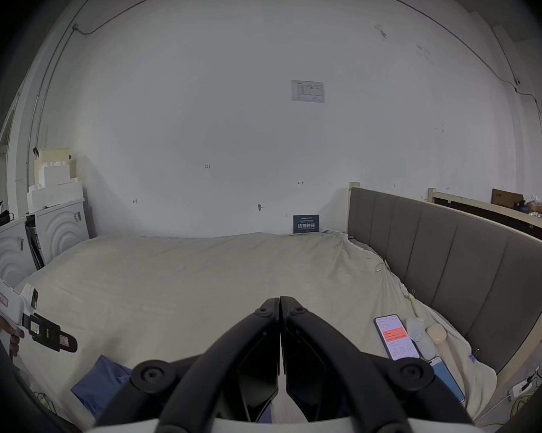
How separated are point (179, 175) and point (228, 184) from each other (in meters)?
0.361

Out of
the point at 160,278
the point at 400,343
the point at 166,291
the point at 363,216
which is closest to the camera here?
the point at 400,343

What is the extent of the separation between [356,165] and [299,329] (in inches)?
50.03

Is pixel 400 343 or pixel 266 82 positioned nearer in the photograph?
pixel 400 343

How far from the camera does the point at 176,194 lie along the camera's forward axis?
1166 mm

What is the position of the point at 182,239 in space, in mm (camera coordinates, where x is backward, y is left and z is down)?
(-1111, 579, 147)

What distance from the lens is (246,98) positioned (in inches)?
40.58

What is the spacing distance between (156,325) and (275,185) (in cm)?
98.4

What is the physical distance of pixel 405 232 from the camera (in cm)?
53.7

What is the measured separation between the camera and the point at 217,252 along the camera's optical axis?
904mm

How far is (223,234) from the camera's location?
1228 millimetres

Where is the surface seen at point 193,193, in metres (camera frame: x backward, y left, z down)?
(-1.166, 0.527, -0.159)

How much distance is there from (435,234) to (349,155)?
867 millimetres

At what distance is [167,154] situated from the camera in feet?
3.618

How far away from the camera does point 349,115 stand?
1051mm

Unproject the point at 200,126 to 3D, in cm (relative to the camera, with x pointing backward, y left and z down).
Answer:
(-106.8, 47.7, -59.3)

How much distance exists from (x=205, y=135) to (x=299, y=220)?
847 mm

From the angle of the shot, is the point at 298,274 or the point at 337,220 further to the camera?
the point at 337,220

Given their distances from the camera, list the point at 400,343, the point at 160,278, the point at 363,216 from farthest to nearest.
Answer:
the point at 363,216
the point at 160,278
the point at 400,343

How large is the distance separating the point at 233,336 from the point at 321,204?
118.8 cm

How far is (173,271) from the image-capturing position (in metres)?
0.694

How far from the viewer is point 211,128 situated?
1.072 m

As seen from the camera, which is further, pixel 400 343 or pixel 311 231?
pixel 311 231
